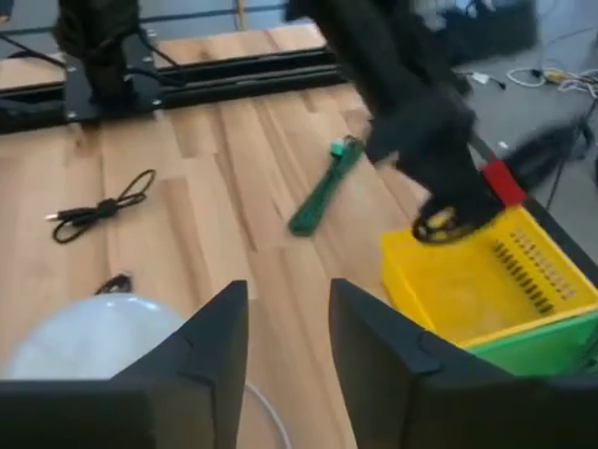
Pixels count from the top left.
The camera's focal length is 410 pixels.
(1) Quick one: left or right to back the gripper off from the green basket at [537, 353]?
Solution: Left
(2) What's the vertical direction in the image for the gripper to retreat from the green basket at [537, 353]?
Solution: Up
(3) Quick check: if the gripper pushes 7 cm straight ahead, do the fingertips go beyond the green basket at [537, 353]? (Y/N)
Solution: N
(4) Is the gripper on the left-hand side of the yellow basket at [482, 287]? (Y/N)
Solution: Y
